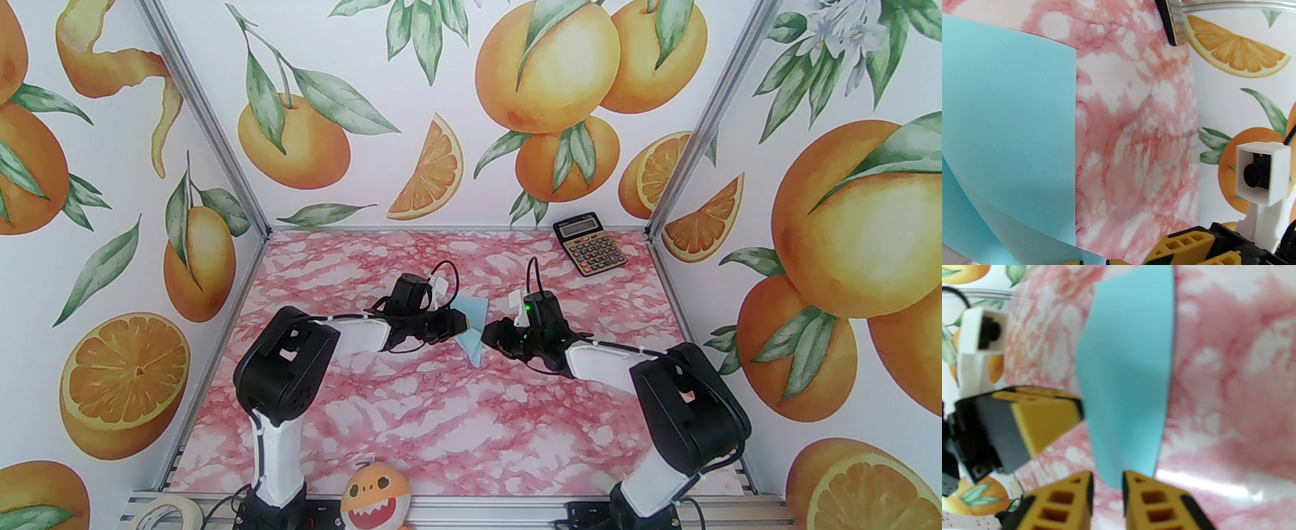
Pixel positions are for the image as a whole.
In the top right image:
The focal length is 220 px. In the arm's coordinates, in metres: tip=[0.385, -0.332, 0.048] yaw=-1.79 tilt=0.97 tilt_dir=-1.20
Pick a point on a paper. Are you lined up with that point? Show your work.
Paper: pixel (999, 123)
Spot straight below the gripper: (1028, 240)
Offset right in the image ≈ -0.017 m
Offset up in the image ≈ 0.064 m
Image right, in the arm's axes = (cos(yaw), sin(yaw)) = (cos(-1.79), sin(-1.79)) = (-0.217, -0.976)
Image up, in the arm's axes = (-sin(yaw), cos(yaw)) = (0.976, -0.217)
Move = offset right * image right + offset up * image up = -0.017 * (-0.217, -0.976) + 0.064 * (0.976, -0.217) = (0.066, 0.003) m
Target = tip + move = (0.385, -0.332) + (0.066, 0.003) = (0.451, -0.329) m
Distance to move = sqrt(0.066^2 + 0.003^2) = 0.066 m
Lined up (within 0.02 m)? 0.066 >= 0.02, so no
